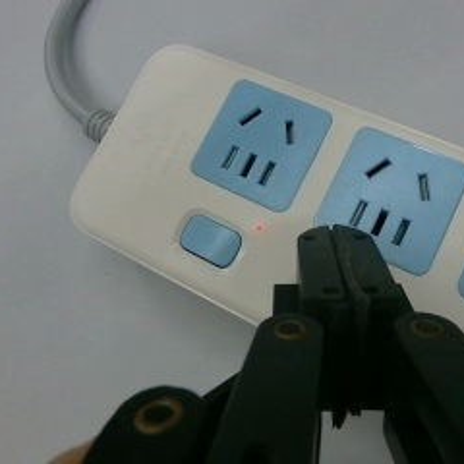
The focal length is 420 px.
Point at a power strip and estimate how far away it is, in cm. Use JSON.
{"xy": [238, 161], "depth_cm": 12.5}
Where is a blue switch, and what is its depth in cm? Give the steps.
Location: (211, 240)
Endpoints: (184, 226), (237, 255)
Size in pixels = sqrt((237 - 184)^2 + (255 - 226)^2) = 60 px
Actual size: about 1.8 cm
Distance = focal length * actual size / size in pixels = 420 * 1.8 / 60 = 12.6 cm
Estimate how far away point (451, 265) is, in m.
0.11
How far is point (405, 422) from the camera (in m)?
0.07
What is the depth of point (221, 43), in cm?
17.1
